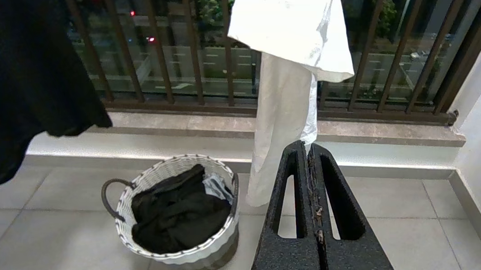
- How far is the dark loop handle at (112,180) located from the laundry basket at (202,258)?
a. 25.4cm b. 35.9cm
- b. 35.9cm
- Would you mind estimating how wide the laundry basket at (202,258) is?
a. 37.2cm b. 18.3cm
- a. 37.2cm
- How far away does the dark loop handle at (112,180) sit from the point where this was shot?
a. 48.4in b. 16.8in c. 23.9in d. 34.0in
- d. 34.0in
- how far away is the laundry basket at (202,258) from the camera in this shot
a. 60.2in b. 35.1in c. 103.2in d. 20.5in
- b. 35.1in
